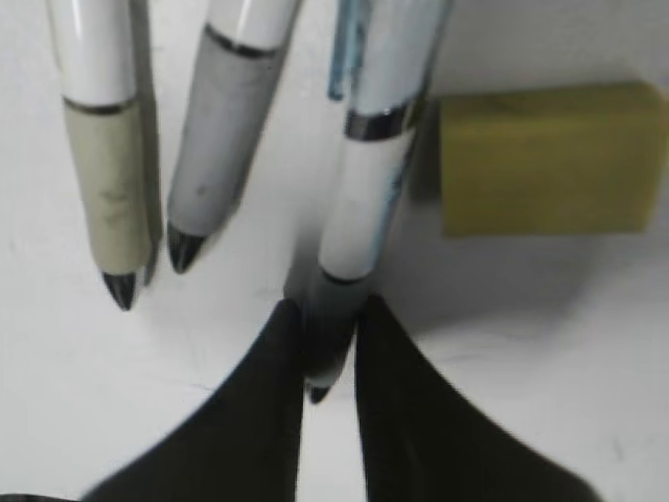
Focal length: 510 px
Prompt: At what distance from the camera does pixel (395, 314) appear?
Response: That's 11.9 centimeters.

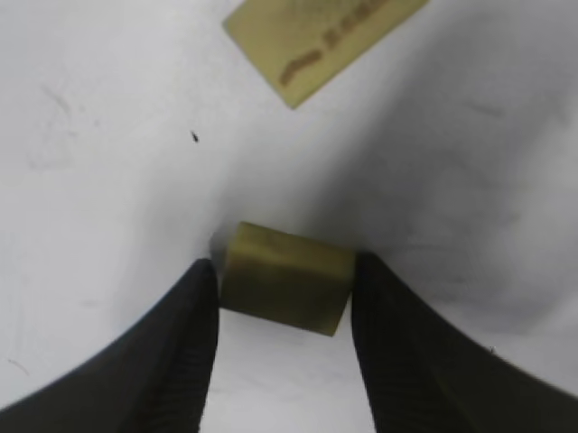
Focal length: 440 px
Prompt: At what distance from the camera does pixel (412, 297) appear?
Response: That's 9.6 centimeters.

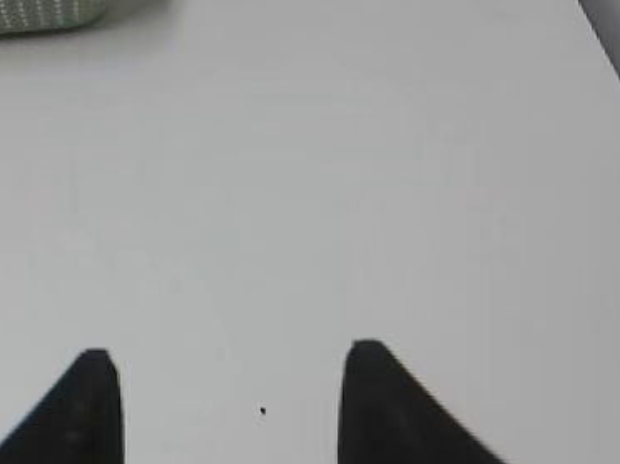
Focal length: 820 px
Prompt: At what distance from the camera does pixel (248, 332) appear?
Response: That's 38.4 centimeters.

